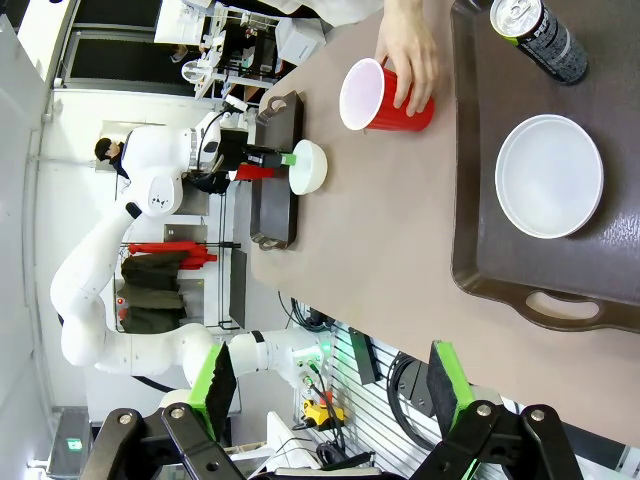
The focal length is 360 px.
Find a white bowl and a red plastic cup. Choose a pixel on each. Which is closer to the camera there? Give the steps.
White bowl: at (307, 174), depth ≈ 70.6 cm
Red plastic cup: at (367, 92), depth ≈ 44.8 cm
Comparison: 44.8 < 70.6
Closer: red plastic cup
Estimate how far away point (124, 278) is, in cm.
370.0
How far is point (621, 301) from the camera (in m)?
0.252
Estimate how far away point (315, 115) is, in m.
0.776
